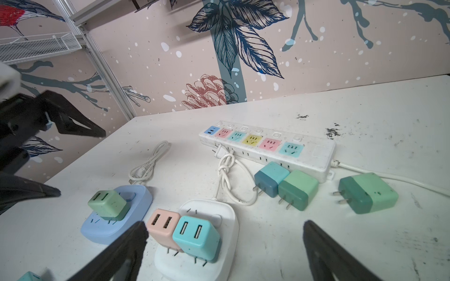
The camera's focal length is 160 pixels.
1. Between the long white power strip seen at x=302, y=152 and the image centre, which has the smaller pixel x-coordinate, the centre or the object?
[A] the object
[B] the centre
B
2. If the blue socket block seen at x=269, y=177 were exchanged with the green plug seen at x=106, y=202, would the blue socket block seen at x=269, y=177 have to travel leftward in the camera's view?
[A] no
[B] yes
B
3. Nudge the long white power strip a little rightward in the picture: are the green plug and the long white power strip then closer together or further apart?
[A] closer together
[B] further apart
B
